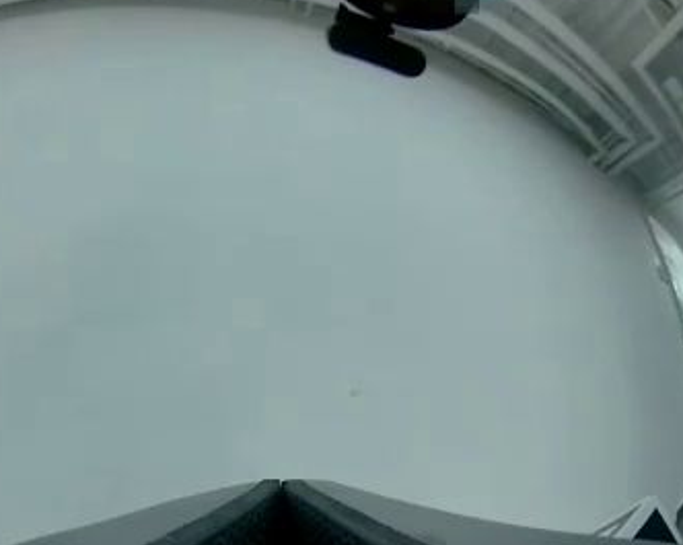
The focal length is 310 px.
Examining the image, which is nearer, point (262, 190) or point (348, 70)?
point (262, 190)

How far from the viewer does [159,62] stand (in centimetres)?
77.8

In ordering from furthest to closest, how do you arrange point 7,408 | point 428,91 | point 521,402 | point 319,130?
point 428,91 > point 319,130 > point 521,402 > point 7,408

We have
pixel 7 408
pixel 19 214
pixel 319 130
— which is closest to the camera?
pixel 7 408

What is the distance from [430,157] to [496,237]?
31.6 cm

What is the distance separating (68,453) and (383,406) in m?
0.545

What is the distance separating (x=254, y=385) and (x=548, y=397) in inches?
30.63

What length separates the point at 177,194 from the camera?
58.0 centimetres

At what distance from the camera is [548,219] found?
1.179 meters

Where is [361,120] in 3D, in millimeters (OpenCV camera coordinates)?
(71, -468, 948)

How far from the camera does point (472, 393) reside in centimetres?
64.7

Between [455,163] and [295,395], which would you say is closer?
[295,395]

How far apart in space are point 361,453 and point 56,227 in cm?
71.3

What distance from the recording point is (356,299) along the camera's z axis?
2.068 ft

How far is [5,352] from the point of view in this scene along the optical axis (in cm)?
30.7

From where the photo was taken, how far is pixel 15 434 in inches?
10.32

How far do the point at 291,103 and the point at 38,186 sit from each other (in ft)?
2.258

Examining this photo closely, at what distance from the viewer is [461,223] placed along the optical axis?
0.896 m

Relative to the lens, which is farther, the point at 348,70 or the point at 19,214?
the point at 348,70

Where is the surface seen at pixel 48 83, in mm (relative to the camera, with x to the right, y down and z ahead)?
(-786, -602, 599)

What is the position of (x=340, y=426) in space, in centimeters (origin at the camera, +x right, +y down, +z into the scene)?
(0.6, 26.5, 49.8)

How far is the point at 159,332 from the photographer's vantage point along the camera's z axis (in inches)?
17.38

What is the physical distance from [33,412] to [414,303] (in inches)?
29.45
